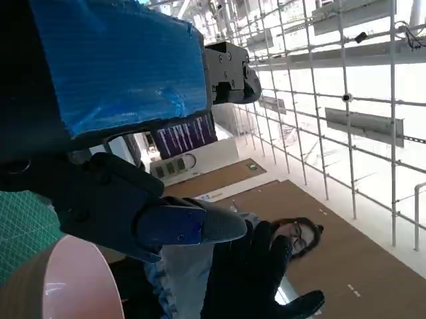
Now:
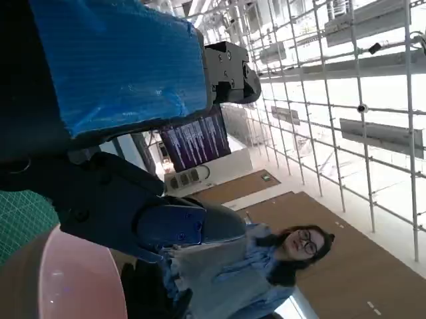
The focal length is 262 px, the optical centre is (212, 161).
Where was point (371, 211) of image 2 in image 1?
[353, 199]
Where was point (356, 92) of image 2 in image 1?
[341, 81]
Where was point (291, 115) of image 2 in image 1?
[278, 104]
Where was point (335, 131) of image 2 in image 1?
[321, 121]
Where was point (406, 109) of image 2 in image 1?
[389, 98]
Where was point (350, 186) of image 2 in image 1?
[334, 174]
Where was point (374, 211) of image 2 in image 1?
[356, 199]
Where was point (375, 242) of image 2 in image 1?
[356, 229]
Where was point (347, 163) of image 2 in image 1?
[332, 152]
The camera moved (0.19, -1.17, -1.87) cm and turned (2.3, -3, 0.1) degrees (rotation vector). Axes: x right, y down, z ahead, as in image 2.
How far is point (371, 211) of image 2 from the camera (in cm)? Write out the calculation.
Match in image 1: (353, 199)
Lens distortion: small
With the camera's turn undone = (353, 199) rotated by (-2.3, 3, -0.1) degrees = (372, 211)
Disparity in x = 372 - 371 = 1 px, too small to triangulate
Depth: about 324.8 cm
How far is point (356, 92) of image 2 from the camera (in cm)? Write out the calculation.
Match in image 1: (341, 81)
Lens distortion: small
With the camera's turn undone = (341, 81) rotated by (-2.3, 3, -0.1) degrees = (357, 90)
Disparity in y = 90 - 92 = -2 px, too small to triangulate
Depth: about 302.6 cm
